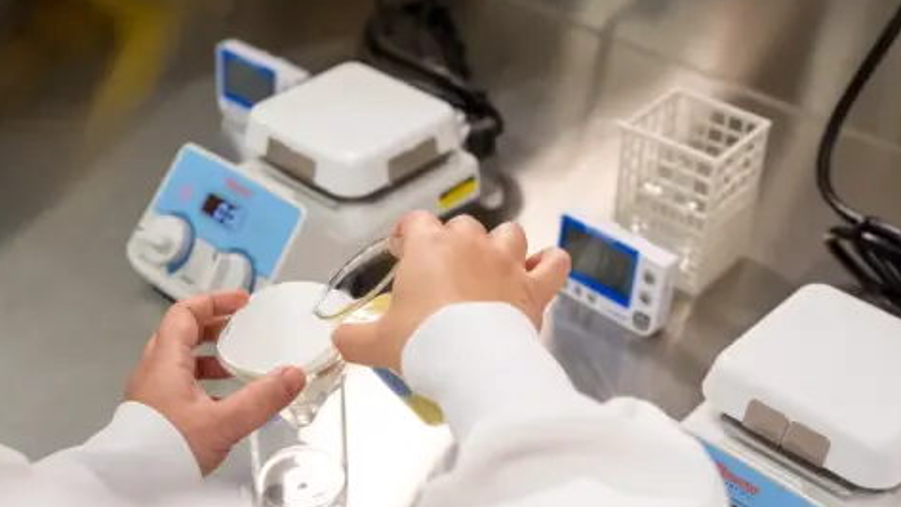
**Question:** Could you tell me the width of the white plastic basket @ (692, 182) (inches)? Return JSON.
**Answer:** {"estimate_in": 4.2}

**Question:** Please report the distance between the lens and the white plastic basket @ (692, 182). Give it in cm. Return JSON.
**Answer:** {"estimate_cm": 150.1}

